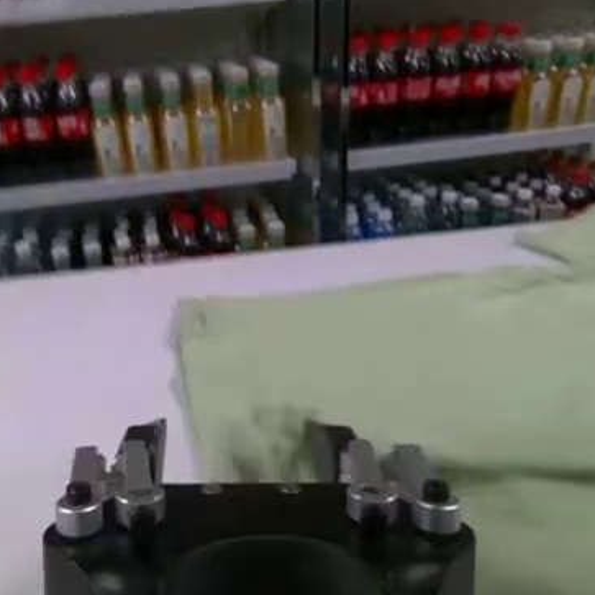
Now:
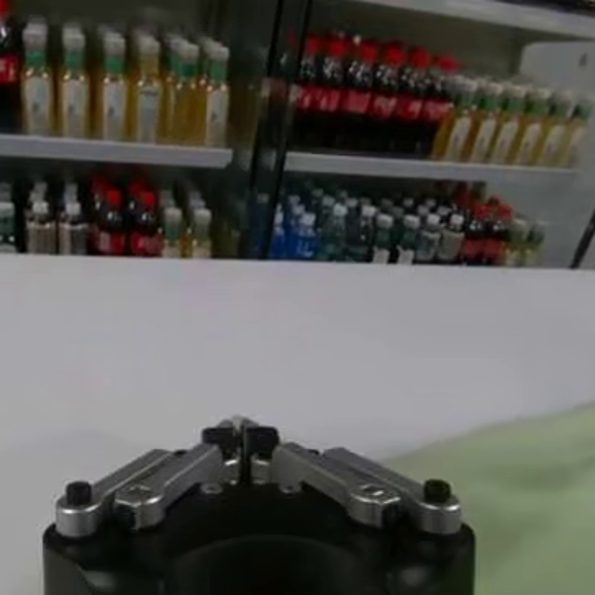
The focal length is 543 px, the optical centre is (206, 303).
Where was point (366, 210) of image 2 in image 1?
[446, 196]
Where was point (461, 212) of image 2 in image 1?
[558, 181]
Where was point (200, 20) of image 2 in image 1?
[252, 43]
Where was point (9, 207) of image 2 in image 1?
[96, 246]
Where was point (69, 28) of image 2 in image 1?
[127, 77]
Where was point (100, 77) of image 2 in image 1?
[161, 115]
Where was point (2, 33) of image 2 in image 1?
[71, 94]
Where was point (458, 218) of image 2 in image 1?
[555, 188]
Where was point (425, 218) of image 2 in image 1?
[516, 194]
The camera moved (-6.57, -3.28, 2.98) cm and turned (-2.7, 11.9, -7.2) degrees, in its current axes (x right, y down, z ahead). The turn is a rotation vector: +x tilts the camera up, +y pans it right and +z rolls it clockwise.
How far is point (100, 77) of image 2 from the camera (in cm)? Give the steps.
Same point in image 1: (161, 115)
Lens distortion: small
Without the rotation = (161, 115) rotated by (2.7, -11.9, 7.2) degrees = (70, 67)
Disparity in x = 70 - 100 = -30 px
Pixels from centre = 70 - 206 = -136 px
Depth = (focal length · move right - pixels from centre · move ahead) / disparity = (543 · (-6.57) - (-136) · 2.98) / (-30) = (-3567.51 - (-405.28)) / (-30) = -3162.23 / (-30) = 105.4 cm
